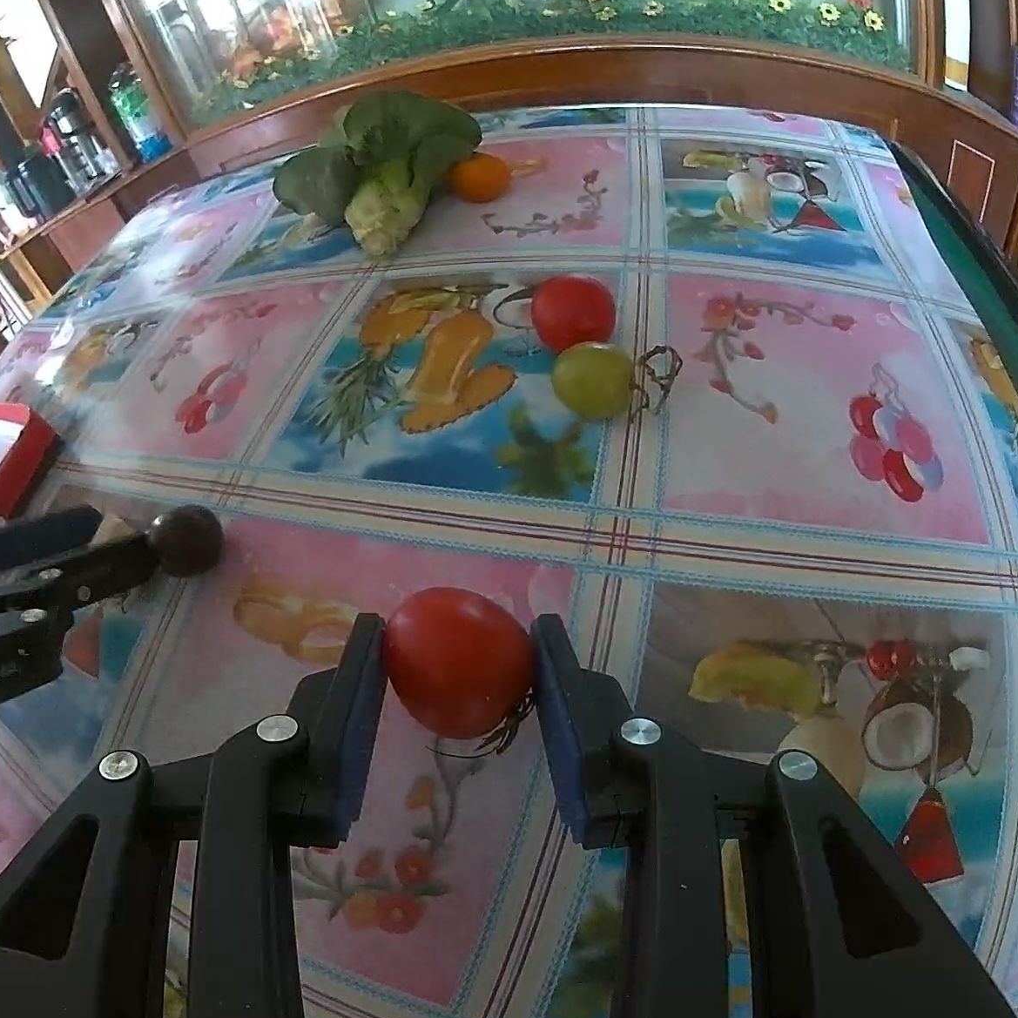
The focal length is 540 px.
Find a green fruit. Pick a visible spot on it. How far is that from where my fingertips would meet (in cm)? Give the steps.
Where the fingertips would meet: pixel (456, 637), depth ≈ 12.9 cm
Green fruit: pixel (594, 374), depth ≈ 16.0 cm
Forward = object depth − fingertip depth = 16.0 − 12.9 = 3.1 cm
Right of the fingertips ≈ 4.3 cm
Down from the fingertips ≈ -7.3 cm
Total distance = √(forward² + right² + down²) = √(3.1² + 4.3² + (-7.3)²) = 9.0 cm
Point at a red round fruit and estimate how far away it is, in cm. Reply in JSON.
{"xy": [458, 661], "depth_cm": 10.1}
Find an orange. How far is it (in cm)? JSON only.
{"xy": [482, 178], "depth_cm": 27.5}
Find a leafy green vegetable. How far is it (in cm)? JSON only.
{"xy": [371, 173], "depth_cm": 25.4}
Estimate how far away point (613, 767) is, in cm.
6.9
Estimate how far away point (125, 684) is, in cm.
15.8
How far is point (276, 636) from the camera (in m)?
0.16
